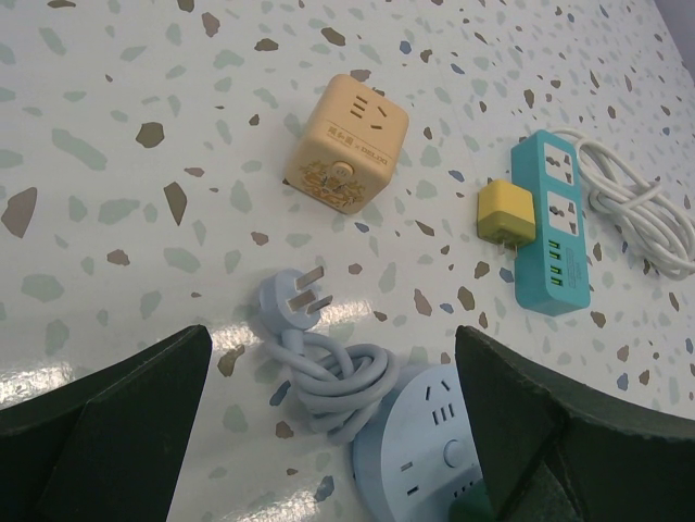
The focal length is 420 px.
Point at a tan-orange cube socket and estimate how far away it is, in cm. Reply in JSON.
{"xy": [343, 160], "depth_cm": 24.2}
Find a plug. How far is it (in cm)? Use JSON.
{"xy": [505, 203], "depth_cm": 32.8}
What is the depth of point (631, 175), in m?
0.405
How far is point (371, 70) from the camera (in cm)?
34.7
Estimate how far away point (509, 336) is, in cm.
32.5
